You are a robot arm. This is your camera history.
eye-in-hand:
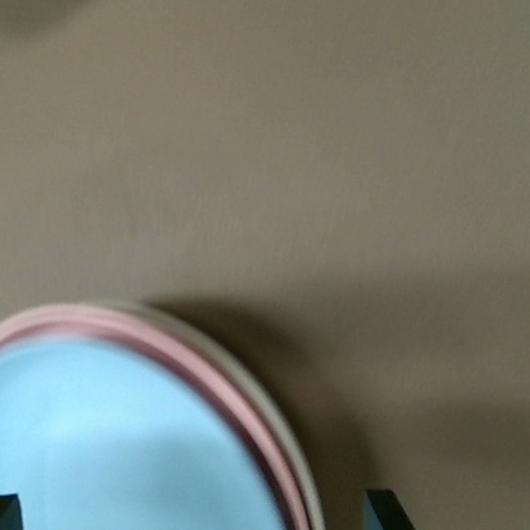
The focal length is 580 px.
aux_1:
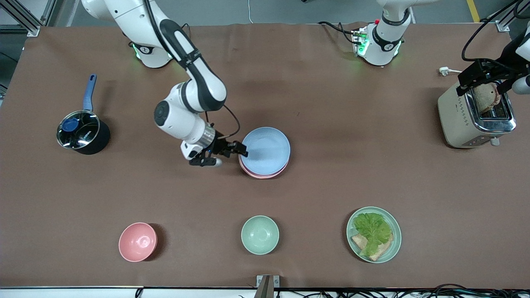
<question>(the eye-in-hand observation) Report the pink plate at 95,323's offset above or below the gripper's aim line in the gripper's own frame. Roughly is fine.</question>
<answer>4cm up</answer>
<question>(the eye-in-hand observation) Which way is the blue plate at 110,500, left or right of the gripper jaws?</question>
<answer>left</answer>
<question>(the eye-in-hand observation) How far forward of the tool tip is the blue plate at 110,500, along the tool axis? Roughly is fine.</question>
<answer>about 10cm</answer>
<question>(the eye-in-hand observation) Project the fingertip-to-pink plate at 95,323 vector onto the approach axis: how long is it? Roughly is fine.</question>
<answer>about 8cm</answer>
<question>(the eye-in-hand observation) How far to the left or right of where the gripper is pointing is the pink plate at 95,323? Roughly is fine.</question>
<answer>4cm to the left</answer>
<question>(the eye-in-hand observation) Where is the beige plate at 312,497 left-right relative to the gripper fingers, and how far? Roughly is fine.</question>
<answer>4cm to the right</answer>
